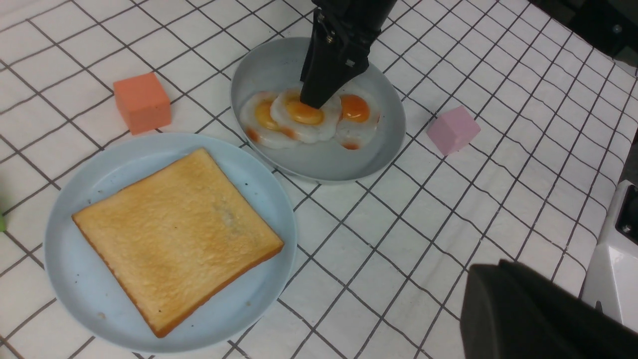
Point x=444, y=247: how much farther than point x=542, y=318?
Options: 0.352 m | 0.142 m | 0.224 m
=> 0.352 m
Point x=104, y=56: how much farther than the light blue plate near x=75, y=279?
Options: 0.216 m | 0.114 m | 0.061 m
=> 0.114 m
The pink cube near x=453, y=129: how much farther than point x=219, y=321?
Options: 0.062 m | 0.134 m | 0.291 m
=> 0.134 m
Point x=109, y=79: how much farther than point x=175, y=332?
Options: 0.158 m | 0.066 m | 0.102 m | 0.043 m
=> 0.102 m
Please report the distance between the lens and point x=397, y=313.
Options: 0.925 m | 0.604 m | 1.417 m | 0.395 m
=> 0.395 m
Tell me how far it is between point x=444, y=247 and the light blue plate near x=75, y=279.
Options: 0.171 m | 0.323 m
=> 0.323 m
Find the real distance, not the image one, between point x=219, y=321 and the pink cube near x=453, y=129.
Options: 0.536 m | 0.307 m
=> 0.307 m
